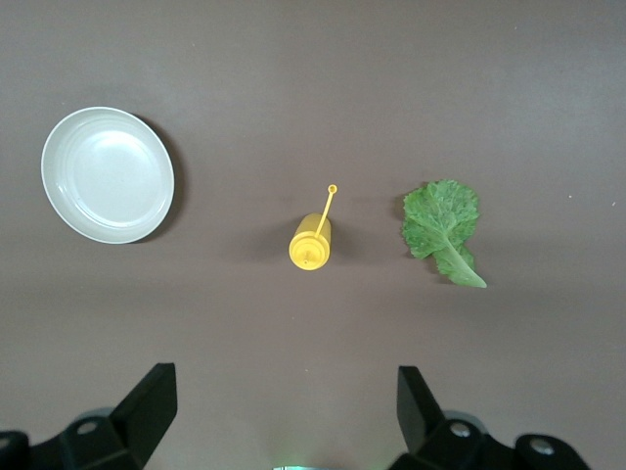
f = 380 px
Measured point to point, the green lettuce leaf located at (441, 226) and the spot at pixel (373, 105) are 19.9 cm apart.
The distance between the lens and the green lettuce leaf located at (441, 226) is 54.5 cm.
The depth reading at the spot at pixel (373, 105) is 53.5 cm.
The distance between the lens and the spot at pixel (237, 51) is 52.6 cm.
